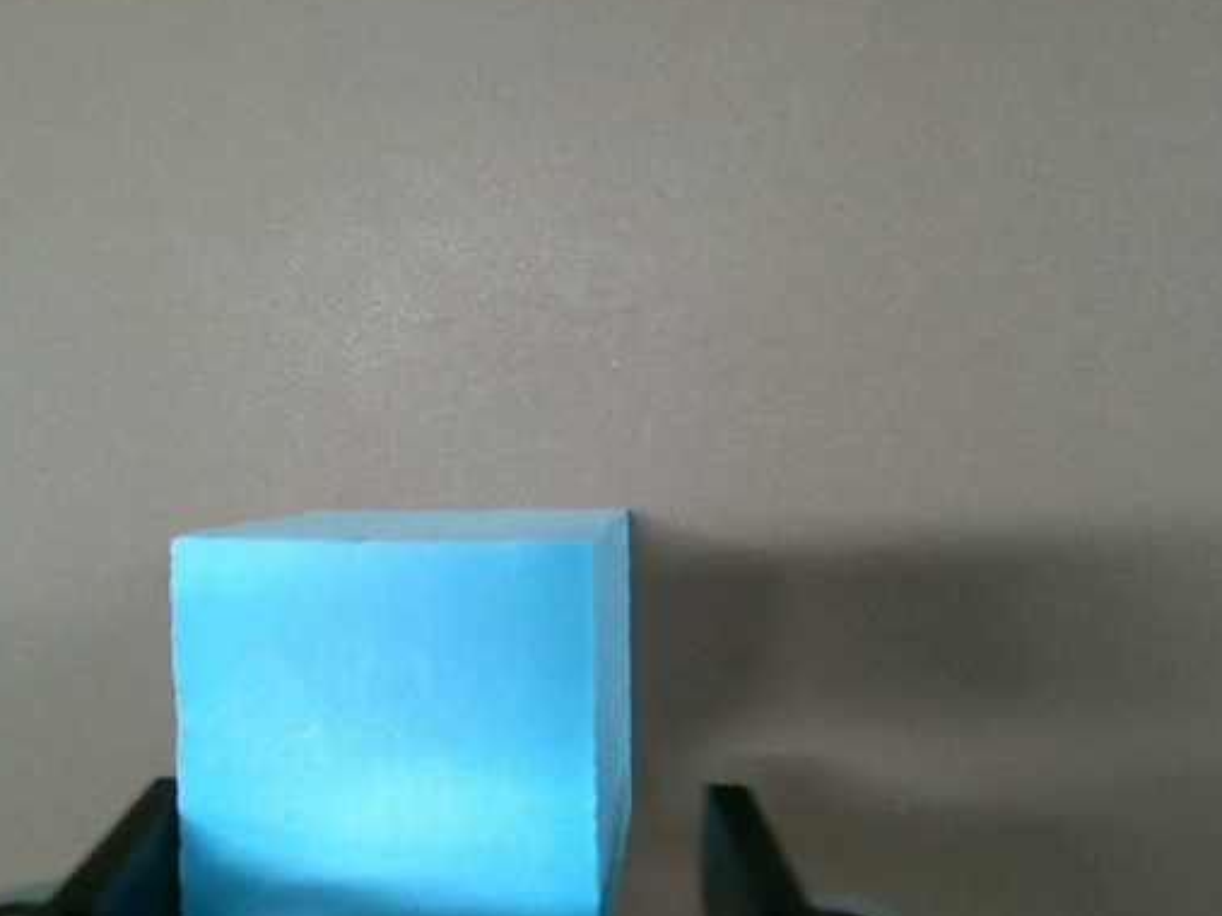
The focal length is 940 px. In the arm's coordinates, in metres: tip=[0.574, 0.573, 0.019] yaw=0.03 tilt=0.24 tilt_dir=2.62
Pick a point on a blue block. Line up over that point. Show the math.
Blue block: pixel (396, 724)
Going straight down, the gripper lands at: (460, 810)
Gap right in the picture ≈ 0.003 m
Gap up in the picture ≈ 0.026 m
Picture right, in the arm's axes = (cos(yaw), sin(yaw)) = (cos(0.03), sin(0.03)) = (1.000, 0.030)
Picture up, in the arm's axes = (-sin(yaw), cos(yaw)) = (-0.030, 1.000)
Move = gap right × picture right + gap up × picture up = 0.003 × (1.000, 0.030) + 0.026 × (-0.030, 1.000) = (0.002, 0.026) m
Goal = tip + move = (0.574, 0.573) + (0.002, 0.026) = (0.576, 0.599) m
Distance to move = √(0.002² + 0.026²) = 0.026 m
Lined up before moving (within 0.02 m)? 0.026 ≥ 0.02, so no
